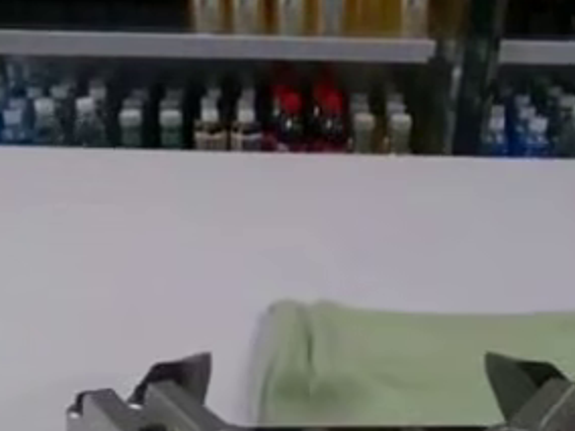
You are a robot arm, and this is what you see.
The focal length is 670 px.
> What is the depth value of the spot at pixel (201, 179)?
Estimated at 0.468 meters.
> Is the spot at pixel (19, 197) or the spot at pixel (86, 367) the nearer one?
That's the spot at pixel (86, 367).
> Estimate the distance between the camera and the spot at pixel (505, 65).
Around 1.445 meters.
> Report the depth value at the spot at pixel (470, 401).
0.286 meters, roughly.
> In this picture, how far from the camera is the spot at pixel (389, 140)?
The depth is 1.275 meters.
> Let me check the distance from the spot at pixel (51, 43) to the spot at pixel (389, 140).
It comes to 0.633 meters.
